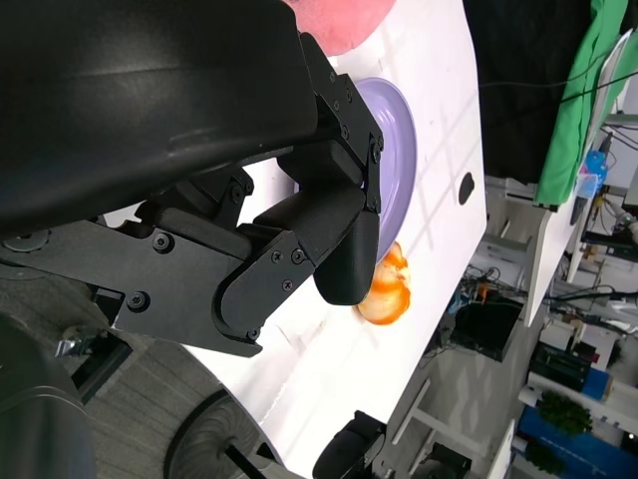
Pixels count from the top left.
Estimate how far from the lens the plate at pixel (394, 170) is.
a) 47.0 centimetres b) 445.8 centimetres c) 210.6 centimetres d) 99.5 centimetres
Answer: a) 47.0 centimetres
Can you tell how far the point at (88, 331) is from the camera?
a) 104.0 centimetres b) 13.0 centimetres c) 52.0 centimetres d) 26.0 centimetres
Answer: a) 104.0 centimetres
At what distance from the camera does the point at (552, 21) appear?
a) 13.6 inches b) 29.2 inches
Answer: b) 29.2 inches
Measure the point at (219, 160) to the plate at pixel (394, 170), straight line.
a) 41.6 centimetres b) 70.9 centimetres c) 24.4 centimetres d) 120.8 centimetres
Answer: a) 41.6 centimetres
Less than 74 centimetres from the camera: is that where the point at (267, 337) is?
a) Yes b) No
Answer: a) Yes
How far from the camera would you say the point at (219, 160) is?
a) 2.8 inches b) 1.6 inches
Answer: a) 2.8 inches
